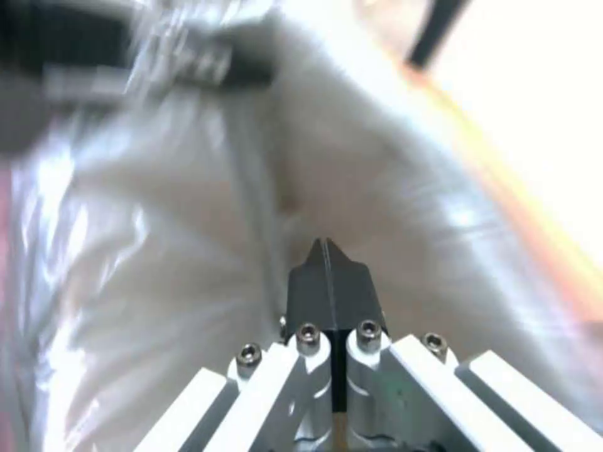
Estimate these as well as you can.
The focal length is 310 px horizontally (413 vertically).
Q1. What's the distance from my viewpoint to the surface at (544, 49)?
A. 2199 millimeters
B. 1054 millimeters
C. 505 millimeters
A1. C

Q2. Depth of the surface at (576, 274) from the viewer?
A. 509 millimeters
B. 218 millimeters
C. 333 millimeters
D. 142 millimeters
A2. C

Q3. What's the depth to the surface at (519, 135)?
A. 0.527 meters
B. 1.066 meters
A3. A

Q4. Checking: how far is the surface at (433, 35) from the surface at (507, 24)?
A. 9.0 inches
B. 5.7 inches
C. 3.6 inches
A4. B

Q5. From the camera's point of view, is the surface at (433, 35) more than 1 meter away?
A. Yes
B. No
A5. B

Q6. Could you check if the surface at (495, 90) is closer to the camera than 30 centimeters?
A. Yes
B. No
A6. B

